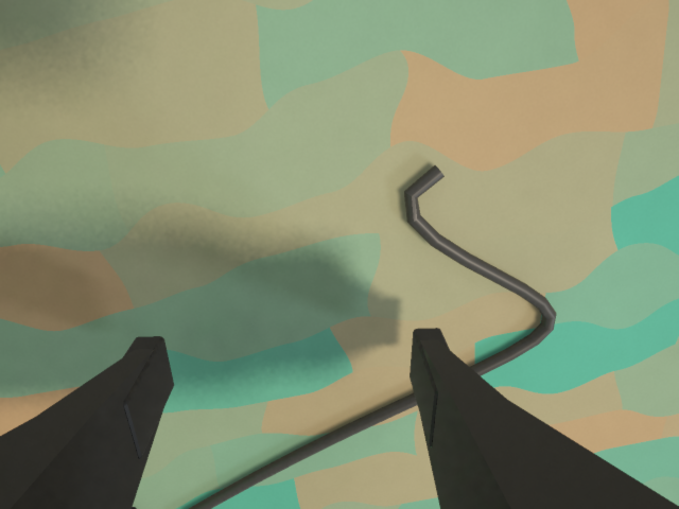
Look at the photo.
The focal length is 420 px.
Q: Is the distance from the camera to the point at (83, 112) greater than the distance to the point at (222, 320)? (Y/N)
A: N.
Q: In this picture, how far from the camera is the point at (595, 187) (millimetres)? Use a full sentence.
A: Seen from the camera, the point at (595, 187) lies at a depth of 120 mm.
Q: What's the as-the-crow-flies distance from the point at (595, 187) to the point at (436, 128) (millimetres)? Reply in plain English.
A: Straight-line distance, the point at (595, 187) to the point at (436, 128): 50 mm.
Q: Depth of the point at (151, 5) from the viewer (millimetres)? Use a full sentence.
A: The z-distance from the camera to the point at (151, 5) is 95 mm.
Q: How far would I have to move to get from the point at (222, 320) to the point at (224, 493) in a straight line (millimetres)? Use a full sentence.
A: As the crow flies, the point at (222, 320) to the point at (224, 493) is 72 mm.
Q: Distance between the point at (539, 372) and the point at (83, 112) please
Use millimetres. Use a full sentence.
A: The vector from the point at (539, 372) to the point at (83, 112) has a length of 157 mm.
